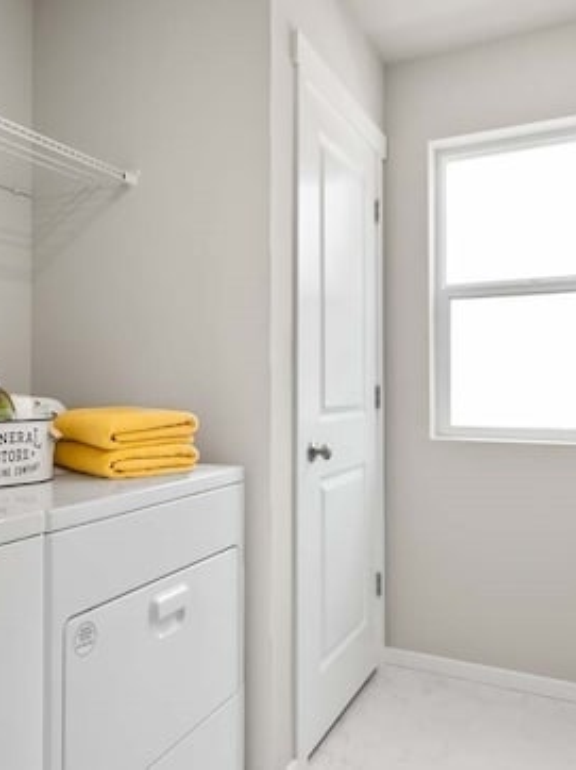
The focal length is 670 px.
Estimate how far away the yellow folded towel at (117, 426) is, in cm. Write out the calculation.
Edges: (54, 427), (198, 427)
Actual span ~ 33.7 cm
Span in the image = 198 - 54 = 144 px
Depth = focal length * actual span / span in the image = 670 * 33.7 / 144 = 156.8 cm
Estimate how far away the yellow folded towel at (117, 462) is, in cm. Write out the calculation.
Edges: (54, 459), (198, 461)
Actual span ~ 33.7 cm
Span in the image = sqrt((198 - 54)**2 + (461 - 459)**2) = 144 px
Depth = focal length * actual span / span in the image = 670 * 33.7 / 144 = 156.8 cm
